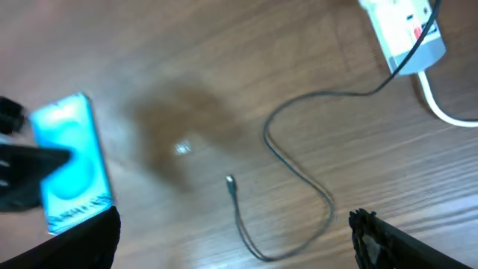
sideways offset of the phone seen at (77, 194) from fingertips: left by 16.1 cm
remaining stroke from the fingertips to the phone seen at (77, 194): 12.2 cm
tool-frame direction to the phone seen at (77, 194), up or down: down
